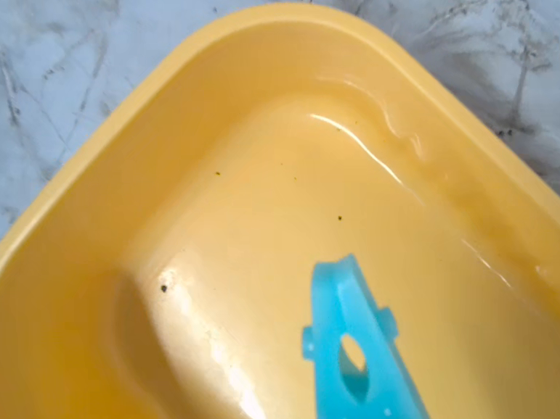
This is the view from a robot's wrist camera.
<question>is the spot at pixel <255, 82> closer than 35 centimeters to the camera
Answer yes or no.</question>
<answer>yes</answer>
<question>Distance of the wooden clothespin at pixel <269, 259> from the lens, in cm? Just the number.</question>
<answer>not in the image</answer>
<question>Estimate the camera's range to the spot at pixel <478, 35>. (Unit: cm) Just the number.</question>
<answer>20.0</answer>
